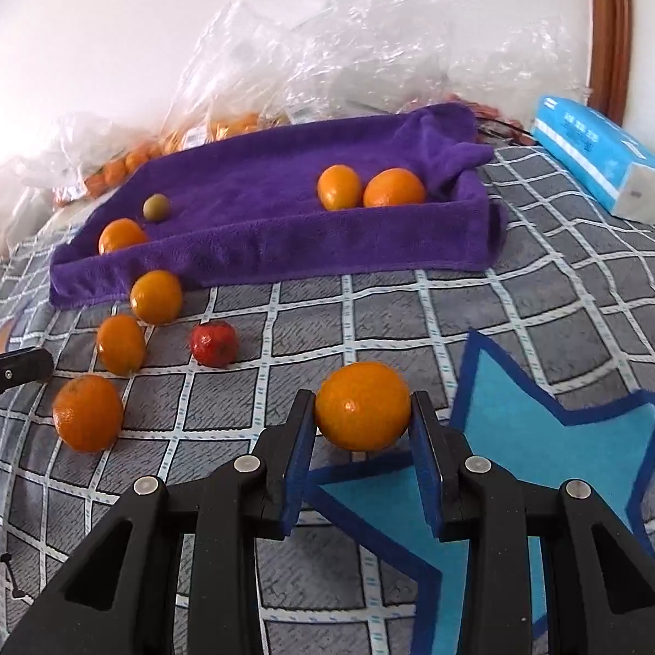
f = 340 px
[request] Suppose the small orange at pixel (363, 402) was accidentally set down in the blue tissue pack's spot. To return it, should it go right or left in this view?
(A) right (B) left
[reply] (B)
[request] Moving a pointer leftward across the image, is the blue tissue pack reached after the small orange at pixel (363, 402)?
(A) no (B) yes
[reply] (A)
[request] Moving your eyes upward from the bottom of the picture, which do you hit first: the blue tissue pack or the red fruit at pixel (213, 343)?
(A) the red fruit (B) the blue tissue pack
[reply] (A)
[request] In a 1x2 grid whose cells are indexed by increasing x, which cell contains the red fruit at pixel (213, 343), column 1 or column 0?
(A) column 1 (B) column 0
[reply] (B)
